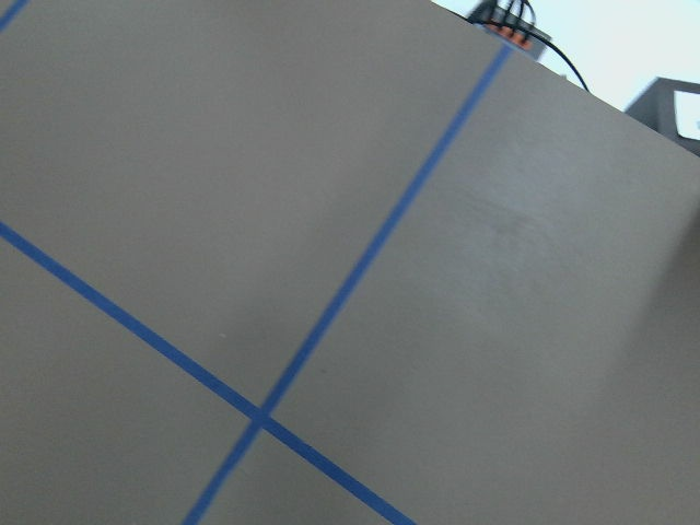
Prompt: If you stretched a string from the point at column 248, row 132 straight to the point at column 509, row 465, how long would it be (centimeters)?
Response: 35.1

Prompt: If you stretched a string from the point at column 267, row 146 straight to the point at column 401, row 436, how long would it be (centimeters)?
Response: 27.0

Prompt: If you stretched a string from the point at column 228, row 372 straight to the point at column 222, row 450, how long would it be (centimeters)?
Response: 5.8

Prompt: Where along the depth axis is the point at column 231, row 240, counting from the camera (centimeters)?
Response: 42.5

